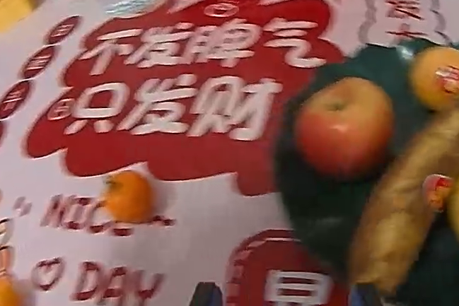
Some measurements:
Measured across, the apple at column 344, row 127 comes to 6.4 cm.
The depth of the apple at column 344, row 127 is 26.7 cm.
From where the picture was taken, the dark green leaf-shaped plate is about 23.7 cm away.
